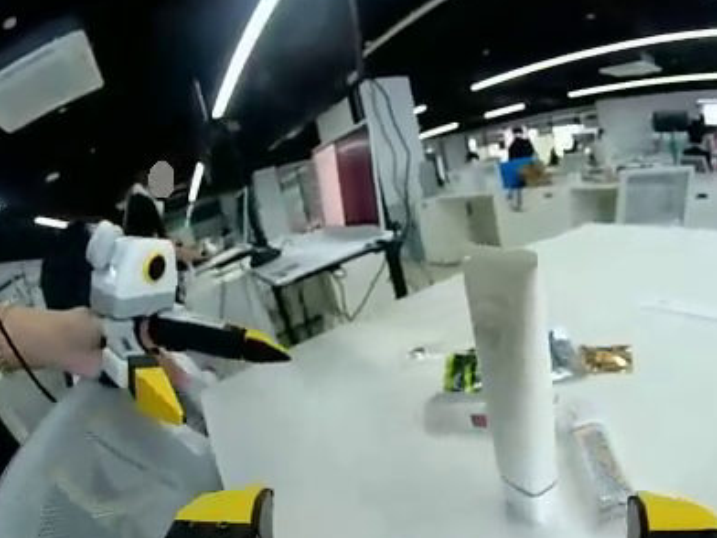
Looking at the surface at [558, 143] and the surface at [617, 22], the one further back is the surface at [558, 143].
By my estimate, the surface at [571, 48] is 161 inches from the camera.
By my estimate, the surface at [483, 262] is 7 inches from the camera.
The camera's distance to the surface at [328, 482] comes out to 12 inches.
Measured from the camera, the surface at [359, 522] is 10 inches away.
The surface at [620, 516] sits 7 inches from the camera.
